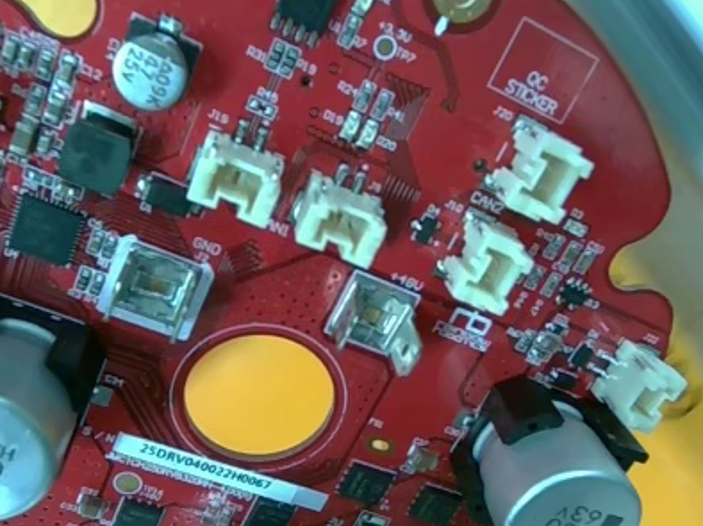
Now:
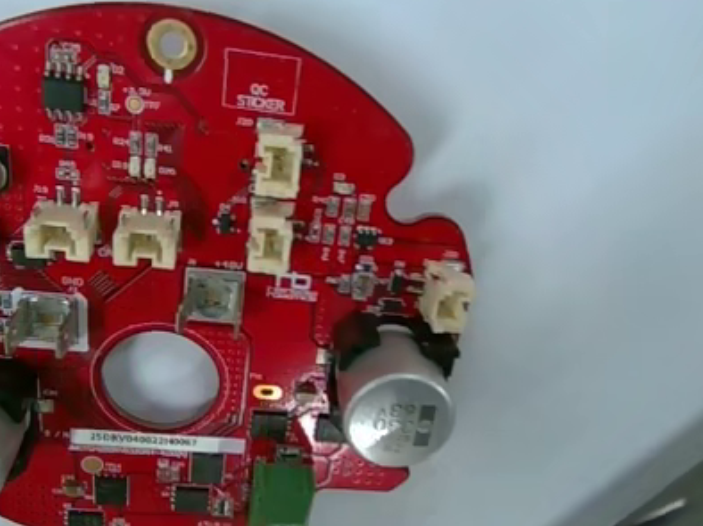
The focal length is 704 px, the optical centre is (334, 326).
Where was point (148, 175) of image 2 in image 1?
moved
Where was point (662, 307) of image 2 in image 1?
out of view
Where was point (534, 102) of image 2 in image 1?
out of view
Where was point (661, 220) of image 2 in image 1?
out of view
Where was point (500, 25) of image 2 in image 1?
out of view
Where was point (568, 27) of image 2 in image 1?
out of view
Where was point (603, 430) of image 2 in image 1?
out of view
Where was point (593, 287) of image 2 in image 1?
out of view
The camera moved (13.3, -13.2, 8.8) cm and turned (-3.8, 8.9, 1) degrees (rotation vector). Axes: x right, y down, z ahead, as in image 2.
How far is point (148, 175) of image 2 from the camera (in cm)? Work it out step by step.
In image 1: it moved, so can't triangulate
Estimated depth ≈ 9.3 cm
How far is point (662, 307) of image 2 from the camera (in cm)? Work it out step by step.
In image 1: out of view, so can't triangulate
Estimated depth ≈ 12.2 cm
